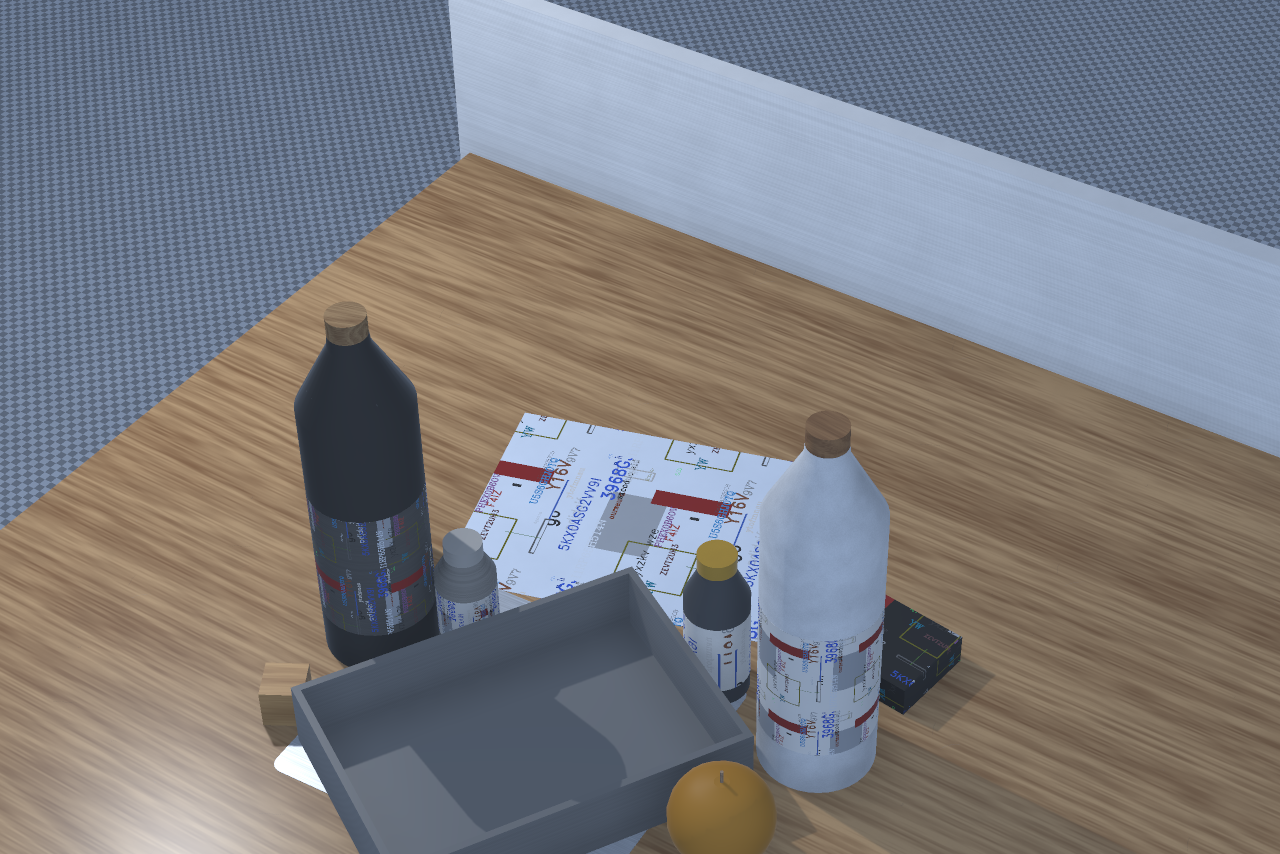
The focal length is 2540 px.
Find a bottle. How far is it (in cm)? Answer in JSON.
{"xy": [821, 614], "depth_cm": 171.4}
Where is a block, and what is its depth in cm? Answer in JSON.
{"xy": [280, 691], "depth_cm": 187.2}
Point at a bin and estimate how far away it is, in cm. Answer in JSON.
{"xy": [520, 728], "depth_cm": 187.9}
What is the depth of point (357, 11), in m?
3.834
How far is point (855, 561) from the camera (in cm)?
168.7
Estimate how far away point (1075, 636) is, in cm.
194.6
